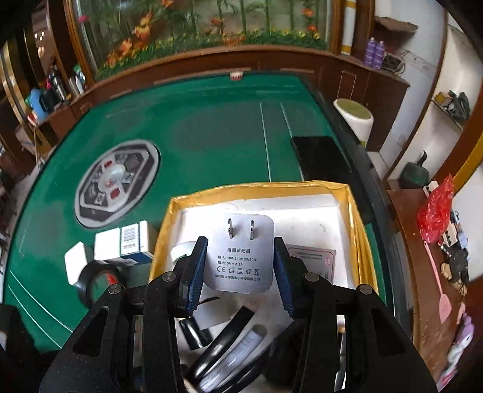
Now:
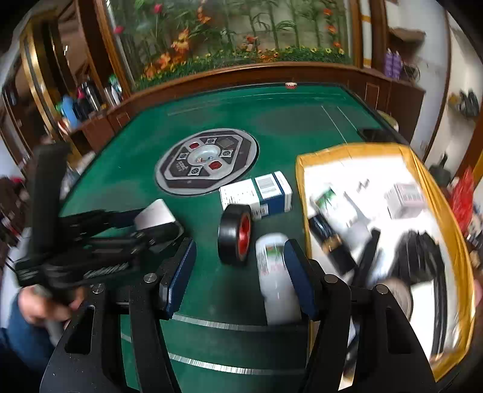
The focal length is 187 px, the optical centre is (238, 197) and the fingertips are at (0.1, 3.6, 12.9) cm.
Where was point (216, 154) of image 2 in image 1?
[121, 177]
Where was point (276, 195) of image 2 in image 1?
[134, 252]
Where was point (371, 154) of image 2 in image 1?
[277, 193]
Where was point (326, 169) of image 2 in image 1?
[204, 215]
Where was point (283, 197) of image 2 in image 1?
[141, 253]
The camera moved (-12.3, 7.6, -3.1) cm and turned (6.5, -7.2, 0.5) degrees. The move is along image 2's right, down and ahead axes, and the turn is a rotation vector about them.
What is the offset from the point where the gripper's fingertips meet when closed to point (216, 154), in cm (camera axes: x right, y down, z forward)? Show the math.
Match in image 1: (121, 177)
Lens distortion: too large to triangulate
Estimated depth ≈ 32.0 cm
Right of the camera ≈ -3.9 cm
Down from the camera ≈ -7.6 cm
From the fingertips = (right, down, depth) − fingertips = (-3.9, -7.6, 32.0) − (0.1, 3.6, 12.9) = (-4.0, -11.2, 19.1) cm
Would closing now pinch that exact spot? no
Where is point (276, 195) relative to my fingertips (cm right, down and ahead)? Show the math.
Match in image 1: (134, 252)
Lens distortion: too large to triangulate
Estimated depth ≈ 19.5 cm
Right of the camera = (x − centre x) × depth ÷ focal length = (276 − 238) × 19.5 ÷ 187 = 4.0 cm
Down from the camera = (y − centre y) × depth ÷ focal length = (195 − 197) × 19.5 ÷ 187 = -0.2 cm
From the fingertips = (right, down, depth) − fingertips = (4.0, -0.2, 19.5) − (0.1, 3.6, 12.9) = (3.9, -3.8, 6.6) cm
Would closing now pinch that exact spot? no
